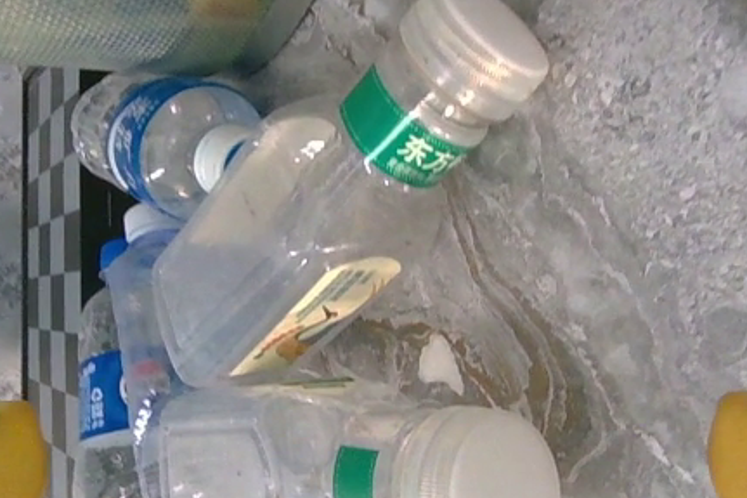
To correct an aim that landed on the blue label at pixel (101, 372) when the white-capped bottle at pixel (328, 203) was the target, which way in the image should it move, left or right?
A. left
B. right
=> B
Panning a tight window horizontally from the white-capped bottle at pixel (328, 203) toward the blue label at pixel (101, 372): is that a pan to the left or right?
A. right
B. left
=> B
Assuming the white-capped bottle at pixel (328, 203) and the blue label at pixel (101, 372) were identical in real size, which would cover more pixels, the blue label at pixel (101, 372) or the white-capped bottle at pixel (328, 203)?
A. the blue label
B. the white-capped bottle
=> B
